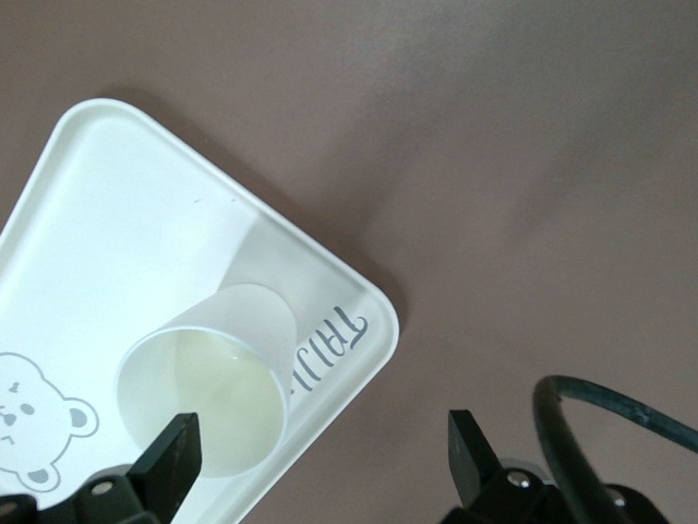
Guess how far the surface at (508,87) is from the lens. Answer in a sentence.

Seen from the camera, the surface at (508,87) lies at a depth of 21.5 centimeters.

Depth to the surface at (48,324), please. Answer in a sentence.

The camera sees the surface at (48,324) at a depth of 26.6 centimeters.

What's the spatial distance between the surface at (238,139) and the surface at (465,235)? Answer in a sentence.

The surface at (238,139) and the surface at (465,235) sit about 13.6 centimeters from each other.

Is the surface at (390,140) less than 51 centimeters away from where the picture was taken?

Yes.

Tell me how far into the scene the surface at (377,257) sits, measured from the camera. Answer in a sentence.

The photo places the surface at (377,257) at a depth of 24.5 centimeters.

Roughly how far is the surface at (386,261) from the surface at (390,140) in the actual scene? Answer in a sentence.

The straight-line distance between the surface at (386,261) and the surface at (390,140) is 6.8 centimeters.

